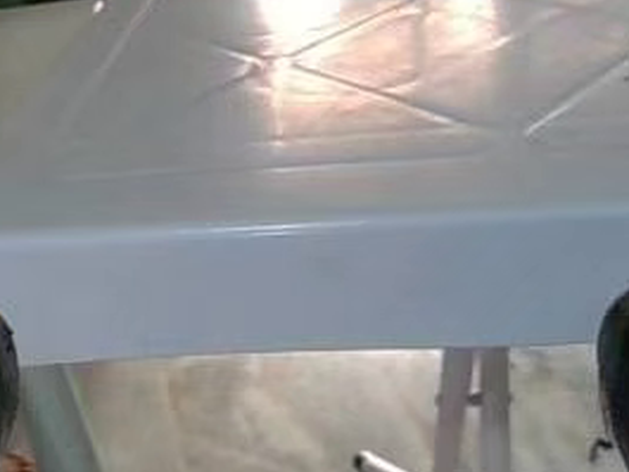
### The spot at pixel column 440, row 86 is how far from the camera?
336 millimeters

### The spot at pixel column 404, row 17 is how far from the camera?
415 millimeters

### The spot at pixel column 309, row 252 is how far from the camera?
245 millimeters

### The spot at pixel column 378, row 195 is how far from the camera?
255 millimeters

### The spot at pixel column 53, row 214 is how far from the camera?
262 millimeters

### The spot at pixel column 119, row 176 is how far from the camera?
284 millimeters

